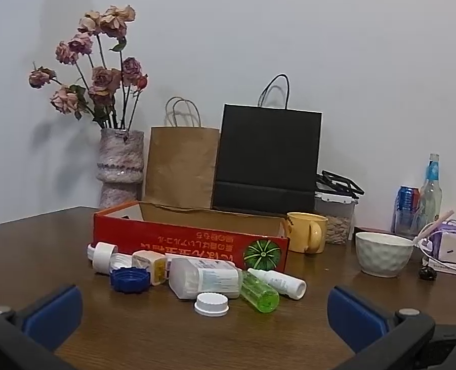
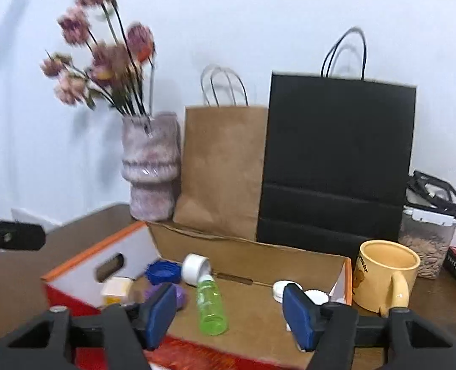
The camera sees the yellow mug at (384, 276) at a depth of 37.0 centimetres.
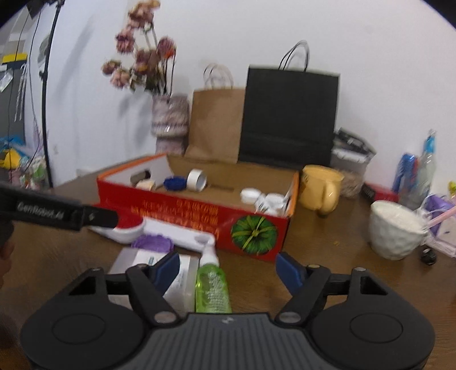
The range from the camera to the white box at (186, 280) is 18.0 centimetres.
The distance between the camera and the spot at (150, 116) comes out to 80.4 centimetres.
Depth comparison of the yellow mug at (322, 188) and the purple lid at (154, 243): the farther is the yellow mug.
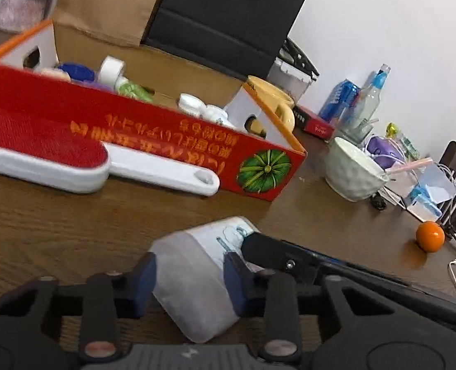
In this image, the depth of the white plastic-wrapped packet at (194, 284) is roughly 15.4 centimetres.
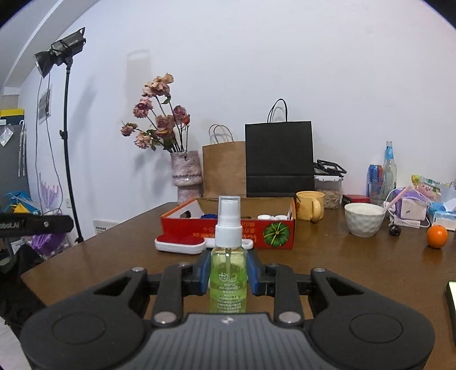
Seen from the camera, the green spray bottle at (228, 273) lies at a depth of 13.1 centimetres.
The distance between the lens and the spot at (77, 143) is 125.2 centimetres.
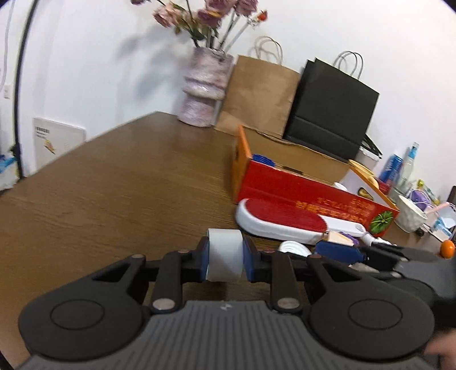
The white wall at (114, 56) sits 61.4 centimetres from the camera.
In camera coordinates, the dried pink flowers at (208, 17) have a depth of 39.5 centimetres.
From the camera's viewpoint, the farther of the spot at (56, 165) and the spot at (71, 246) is the spot at (56, 165).
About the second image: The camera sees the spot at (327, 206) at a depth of 52.1 centimetres.
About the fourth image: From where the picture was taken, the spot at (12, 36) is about 42.6 centimetres away.
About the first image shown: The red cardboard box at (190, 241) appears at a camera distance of 60.8 centimetres.
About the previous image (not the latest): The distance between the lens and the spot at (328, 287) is 7.3 centimetres.
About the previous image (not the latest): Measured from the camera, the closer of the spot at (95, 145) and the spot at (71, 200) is the spot at (71, 200).
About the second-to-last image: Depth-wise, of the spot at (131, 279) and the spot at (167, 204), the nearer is the spot at (131, 279).
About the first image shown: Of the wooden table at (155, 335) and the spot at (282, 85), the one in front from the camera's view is the wooden table at (155, 335).
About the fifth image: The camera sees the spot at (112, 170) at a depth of 117.5 centimetres.
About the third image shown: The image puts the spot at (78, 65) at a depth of 86.1 centimetres.
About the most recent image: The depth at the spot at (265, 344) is 4.3 centimetres.
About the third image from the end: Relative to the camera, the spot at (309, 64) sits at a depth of 63.9 centimetres.
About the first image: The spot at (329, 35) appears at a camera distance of 100.0 centimetres.
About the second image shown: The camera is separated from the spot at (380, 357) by 29.6 centimetres.
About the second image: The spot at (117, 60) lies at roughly 55.1 centimetres from the camera.
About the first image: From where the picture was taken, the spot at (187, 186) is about 101.0 centimetres away.
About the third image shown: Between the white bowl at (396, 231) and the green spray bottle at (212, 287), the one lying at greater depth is the white bowl.
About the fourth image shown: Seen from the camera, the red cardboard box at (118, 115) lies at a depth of 24.4 centimetres.
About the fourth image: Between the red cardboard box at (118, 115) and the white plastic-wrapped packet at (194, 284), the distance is 16.1 centimetres.
